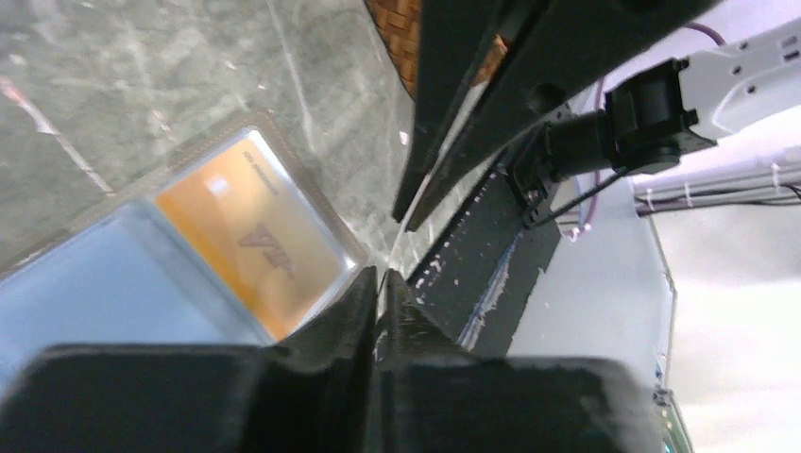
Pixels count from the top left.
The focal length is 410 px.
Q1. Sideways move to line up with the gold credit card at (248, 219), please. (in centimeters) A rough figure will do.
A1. I'd say 6 centimeters to the left.

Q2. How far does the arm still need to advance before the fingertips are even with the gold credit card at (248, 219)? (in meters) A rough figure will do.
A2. Roughly 0.04 meters.

